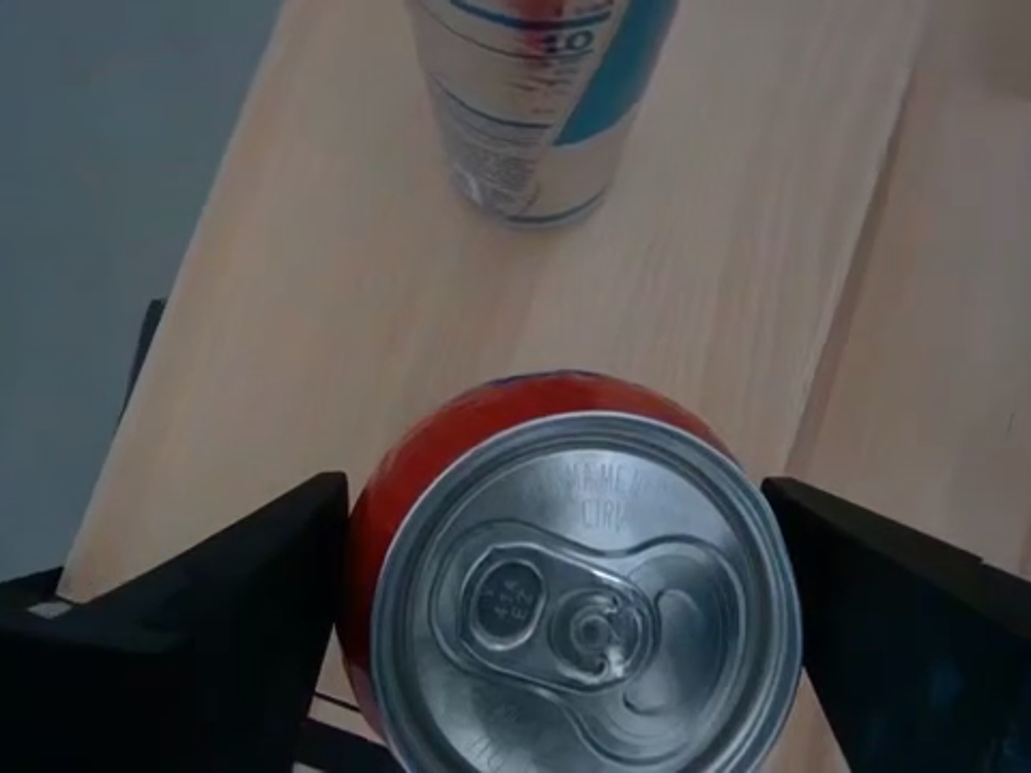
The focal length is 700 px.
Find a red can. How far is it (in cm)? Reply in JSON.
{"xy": [559, 497], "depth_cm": 8.8}
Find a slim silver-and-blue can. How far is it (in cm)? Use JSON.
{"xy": [540, 65], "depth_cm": 11.6}
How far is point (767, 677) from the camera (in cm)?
8.9
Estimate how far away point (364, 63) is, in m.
0.22
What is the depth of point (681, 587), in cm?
8.9
